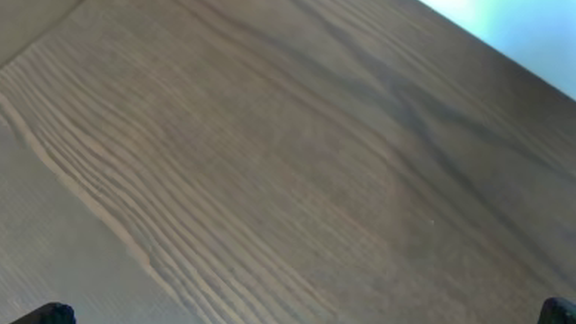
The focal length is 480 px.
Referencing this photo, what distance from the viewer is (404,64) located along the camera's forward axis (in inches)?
17.65

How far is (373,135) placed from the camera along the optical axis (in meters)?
0.426

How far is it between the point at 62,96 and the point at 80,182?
0.304 feet

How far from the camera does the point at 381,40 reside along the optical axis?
45.9 cm

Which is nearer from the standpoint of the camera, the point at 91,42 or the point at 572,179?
the point at 572,179

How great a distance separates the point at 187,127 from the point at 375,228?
0.190 m

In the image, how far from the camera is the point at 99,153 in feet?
1.439

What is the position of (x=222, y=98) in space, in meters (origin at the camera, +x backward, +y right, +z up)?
(-0.449, -0.061, 0.059)

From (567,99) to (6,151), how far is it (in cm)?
51.4

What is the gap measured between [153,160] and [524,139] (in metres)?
0.328

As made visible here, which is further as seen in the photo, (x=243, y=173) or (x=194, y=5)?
(x=194, y=5)

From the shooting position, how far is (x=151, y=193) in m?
0.421

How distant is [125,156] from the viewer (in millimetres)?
436

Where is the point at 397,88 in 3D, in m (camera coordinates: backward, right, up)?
(-0.440, 0.101, 0.068)

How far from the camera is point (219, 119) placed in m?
0.442

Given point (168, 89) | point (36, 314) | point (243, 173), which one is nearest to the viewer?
point (36, 314)

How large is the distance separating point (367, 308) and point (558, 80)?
0.264 m

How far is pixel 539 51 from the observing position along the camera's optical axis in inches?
16.31

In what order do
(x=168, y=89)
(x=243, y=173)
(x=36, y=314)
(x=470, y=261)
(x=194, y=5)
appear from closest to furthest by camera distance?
(x=36, y=314)
(x=470, y=261)
(x=243, y=173)
(x=168, y=89)
(x=194, y=5)

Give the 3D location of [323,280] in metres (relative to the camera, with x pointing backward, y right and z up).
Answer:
(-0.385, 0.028, -0.094)

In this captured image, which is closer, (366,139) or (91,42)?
(366,139)

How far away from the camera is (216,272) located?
393mm

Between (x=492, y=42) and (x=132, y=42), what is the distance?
0.348m
